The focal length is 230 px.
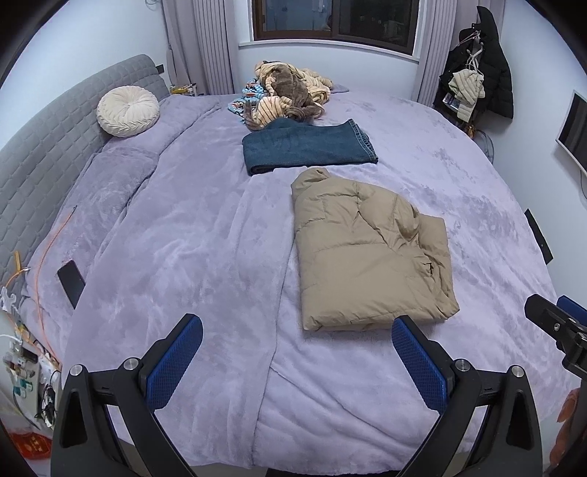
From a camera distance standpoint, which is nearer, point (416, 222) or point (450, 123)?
point (416, 222)

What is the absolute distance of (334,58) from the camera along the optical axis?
1.39m

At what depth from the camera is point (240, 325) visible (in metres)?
0.38

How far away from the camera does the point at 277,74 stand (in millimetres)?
816

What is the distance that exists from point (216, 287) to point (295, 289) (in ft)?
0.49

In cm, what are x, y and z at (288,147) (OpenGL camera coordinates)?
(-1.6, 29.3, -69.2)

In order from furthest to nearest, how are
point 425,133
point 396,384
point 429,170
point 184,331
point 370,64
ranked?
point 370,64
point 425,133
point 429,170
point 396,384
point 184,331

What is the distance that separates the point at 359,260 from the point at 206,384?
32.5 centimetres

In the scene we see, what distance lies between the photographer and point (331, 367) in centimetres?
33.0

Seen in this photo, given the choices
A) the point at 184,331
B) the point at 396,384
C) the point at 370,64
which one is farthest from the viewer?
the point at 370,64

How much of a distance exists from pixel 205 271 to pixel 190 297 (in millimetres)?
62

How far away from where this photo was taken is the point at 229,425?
0.25 metres

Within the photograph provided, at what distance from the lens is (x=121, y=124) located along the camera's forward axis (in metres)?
0.73

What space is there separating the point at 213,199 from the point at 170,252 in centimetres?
18.2

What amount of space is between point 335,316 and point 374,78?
1.95 m

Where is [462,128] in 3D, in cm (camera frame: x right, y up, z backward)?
(140.0, 94.1, -135.3)

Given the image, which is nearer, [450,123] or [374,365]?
[374,365]

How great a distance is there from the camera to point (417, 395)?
276 millimetres

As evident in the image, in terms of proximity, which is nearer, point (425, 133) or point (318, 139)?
point (318, 139)

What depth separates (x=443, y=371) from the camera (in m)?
0.06

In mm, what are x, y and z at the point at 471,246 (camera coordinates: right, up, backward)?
(473, -15, -472)

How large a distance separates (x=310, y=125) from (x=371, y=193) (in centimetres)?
48.6

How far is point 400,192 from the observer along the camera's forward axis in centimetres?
58.5
